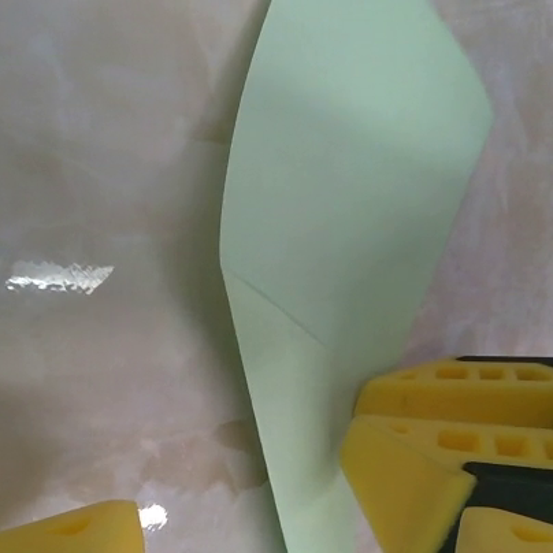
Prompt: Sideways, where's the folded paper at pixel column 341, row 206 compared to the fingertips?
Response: Right by 1.0 centimetres.

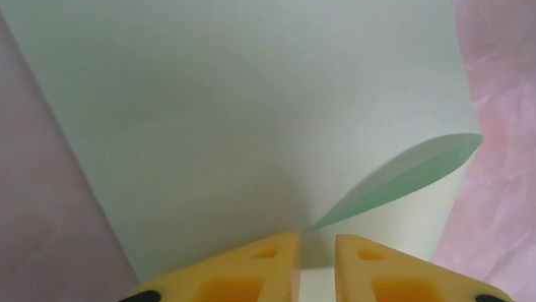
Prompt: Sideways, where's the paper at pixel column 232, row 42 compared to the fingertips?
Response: Left by 1.7 centimetres.

